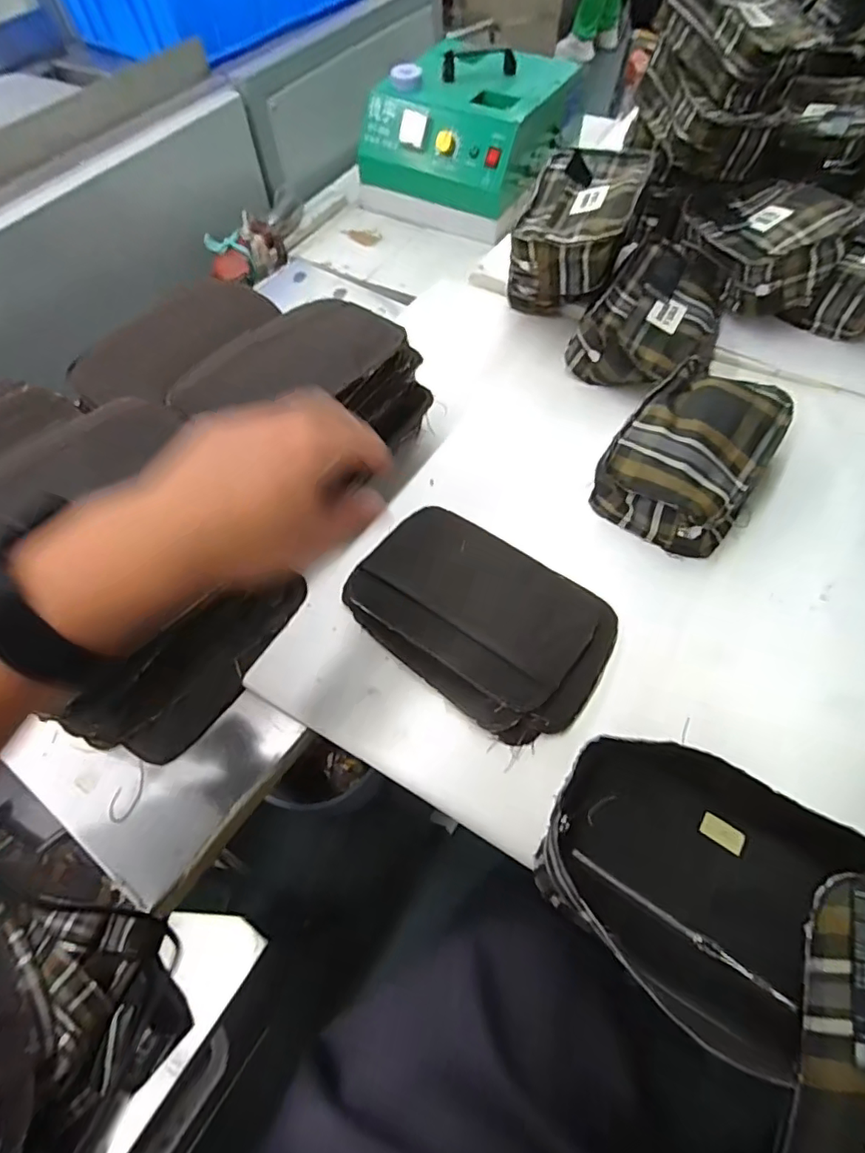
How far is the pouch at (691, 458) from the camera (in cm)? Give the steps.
Edges: (736, 379), (648, 543)
Physical size ~ 18.2 cm
Apparent size = sqrt((736 - 648)**2 + (543 - 379)**2) = 186 px
Focal length ~ 570 px
Depth = focal length * physical size / apparent size = 570 * 18.2 / 186 = 55.8 cm
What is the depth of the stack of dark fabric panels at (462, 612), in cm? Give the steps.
Edges: (373, 549), (589, 699)
Physical size ~ 22.7 cm
Apparent size = sqrt((589 - 373)**2 + (699 - 549)**2) = 263 px
Depth = focal length * physical size / apparent size = 570 * 22.7 / 263 = 49.2 cm
